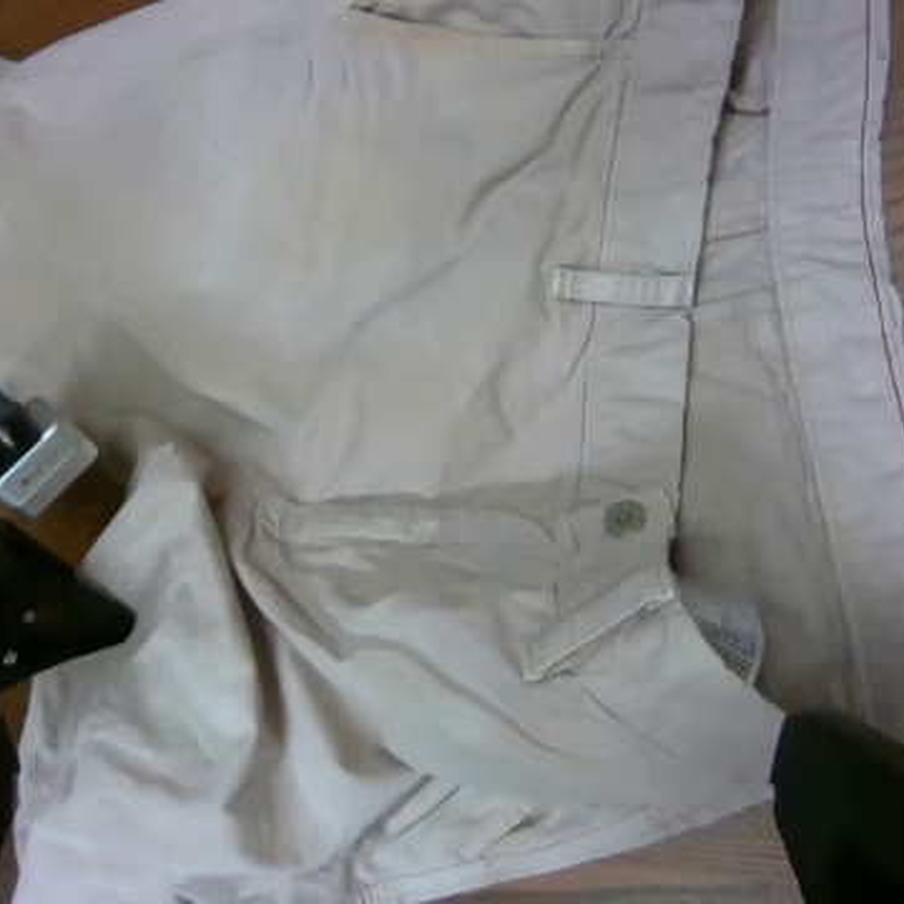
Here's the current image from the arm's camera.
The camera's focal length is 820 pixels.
side-to-side offset of the button at column 618, row 518 from fingertips
Give it in centimetres. Count right as positive.

+9.0

fingertips to the button at column 618, row 518, forward component along the gripper's pointing direction only (centimetres)?

21.8

